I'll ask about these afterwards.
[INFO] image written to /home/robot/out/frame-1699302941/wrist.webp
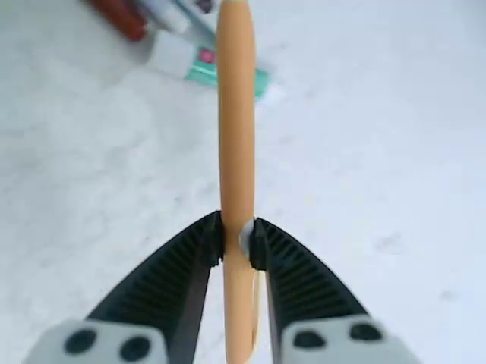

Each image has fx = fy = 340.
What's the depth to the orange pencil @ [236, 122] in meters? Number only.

0.117

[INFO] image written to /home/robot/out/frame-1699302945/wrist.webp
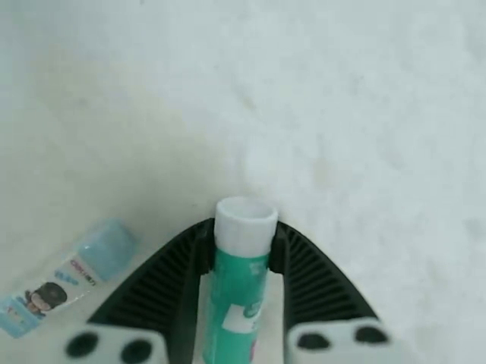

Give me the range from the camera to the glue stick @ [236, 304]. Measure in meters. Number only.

0.125

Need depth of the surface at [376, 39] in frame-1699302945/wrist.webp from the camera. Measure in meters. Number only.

0.126

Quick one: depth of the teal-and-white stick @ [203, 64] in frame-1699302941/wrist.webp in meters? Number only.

0.212

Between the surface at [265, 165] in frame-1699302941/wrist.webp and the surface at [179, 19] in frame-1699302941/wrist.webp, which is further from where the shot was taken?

surface at [265, 165] in frame-1699302941/wrist.webp

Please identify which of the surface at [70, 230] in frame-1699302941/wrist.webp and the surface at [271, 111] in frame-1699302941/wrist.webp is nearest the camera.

surface at [70, 230] in frame-1699302941/wrist.webp

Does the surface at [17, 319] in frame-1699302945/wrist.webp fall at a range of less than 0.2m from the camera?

Yep

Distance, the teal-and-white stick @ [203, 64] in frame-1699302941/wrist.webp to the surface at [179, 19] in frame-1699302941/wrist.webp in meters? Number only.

0.028

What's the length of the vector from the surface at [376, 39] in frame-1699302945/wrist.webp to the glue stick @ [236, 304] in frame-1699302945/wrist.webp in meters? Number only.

0.110

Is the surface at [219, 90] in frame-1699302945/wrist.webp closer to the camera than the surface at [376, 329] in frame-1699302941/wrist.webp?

Nope

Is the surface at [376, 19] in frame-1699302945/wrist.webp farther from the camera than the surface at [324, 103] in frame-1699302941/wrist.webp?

Nope

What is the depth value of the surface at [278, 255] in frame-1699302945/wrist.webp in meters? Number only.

0.121

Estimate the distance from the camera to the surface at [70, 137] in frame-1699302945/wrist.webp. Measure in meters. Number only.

0.138

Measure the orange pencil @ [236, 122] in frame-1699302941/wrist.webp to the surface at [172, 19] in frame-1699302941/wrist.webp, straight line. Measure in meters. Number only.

0.111

